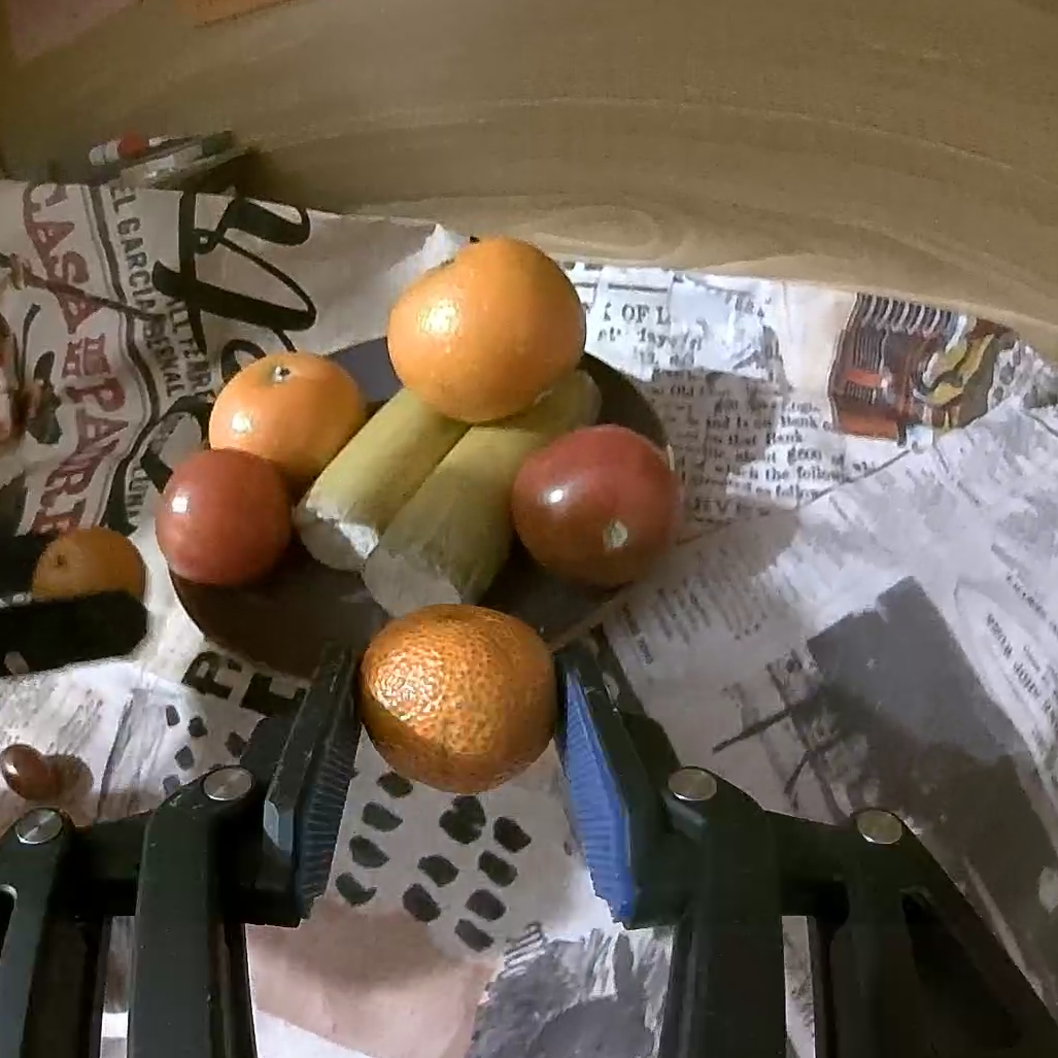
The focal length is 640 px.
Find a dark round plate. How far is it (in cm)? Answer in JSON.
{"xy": [278, 620], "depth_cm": 20.3}
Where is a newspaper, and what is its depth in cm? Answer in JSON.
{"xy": [891, 476], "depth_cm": 22.4}
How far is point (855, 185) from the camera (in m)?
0.226
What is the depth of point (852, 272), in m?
0.257
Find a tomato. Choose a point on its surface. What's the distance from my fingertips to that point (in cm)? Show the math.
Where the fingertips would meet: pixel (458, 686), depth ≈ 12.9 cm
Tomato: pixel (593, 500), depth ≈ 17.1 cm
Forward = object depth - fingertip depth = 17.1 - 12.9 = 4.2 cm
Right of the fingertips ≈ 3.7 cm
Down from the fingertips ≈ -3.9 cm
Distance = sqrt(forward^2 + right^2 + down^2) = sqrt(4.2^2 + 3.7^2 + (-3.9)^2) = 6.8 cm
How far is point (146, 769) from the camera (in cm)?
18.4
